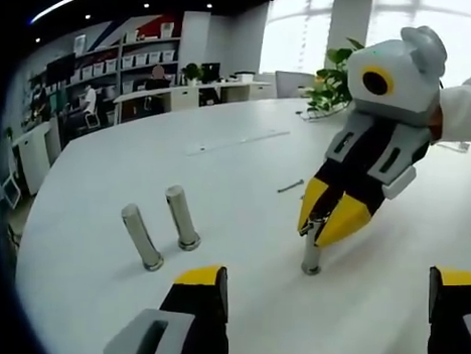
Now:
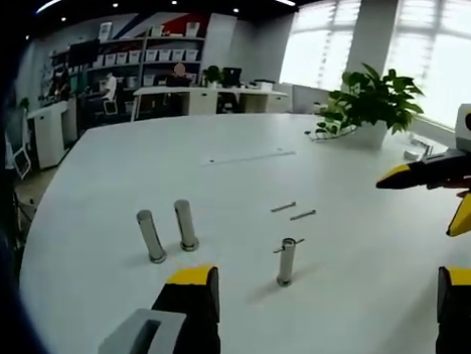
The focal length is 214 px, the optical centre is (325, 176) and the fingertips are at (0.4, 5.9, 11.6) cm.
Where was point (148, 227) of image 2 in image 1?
[137, 227]
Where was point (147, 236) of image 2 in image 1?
[137, 239]
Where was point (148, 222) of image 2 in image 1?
[136, 220]
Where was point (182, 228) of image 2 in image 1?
[178, 223]
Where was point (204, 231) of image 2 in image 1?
[204, 222]
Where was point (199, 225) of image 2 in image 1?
[197, 216]
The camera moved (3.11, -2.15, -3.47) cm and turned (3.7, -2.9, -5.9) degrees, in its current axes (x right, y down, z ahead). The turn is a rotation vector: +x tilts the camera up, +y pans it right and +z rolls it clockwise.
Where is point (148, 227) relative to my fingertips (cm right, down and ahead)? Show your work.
In image 1: (137, 227)
Lens distortion: too large to triangulate
Depth ≈ 16.8 cm
Right of the camera ≈ -19.2 cm
Down from the camera ≈ 5.5 cm
Offset = (right, down, depth) - fingertips = (-19.2, 5.5, 16.8) - (0.4, 5.9, 11.6) = (-19.6, -0.4, 5.2) cm
Between the fingers? no
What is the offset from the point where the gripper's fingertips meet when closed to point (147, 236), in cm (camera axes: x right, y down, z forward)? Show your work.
In image 1: (137, 239)
Lens distortion: too large to triangulate
Depth ≈ 16.8 cm
Right of the camera ≈ -19.7 cm
Down from the camera ≈ 6.6 cm
Offset = (right, down, depth) - fingertips = (-19.7, 6.6, 16.8) - (0.4, 5.9, 11.6) = (-20.1, 0.7, 5.2) cm
Between the fingers? no
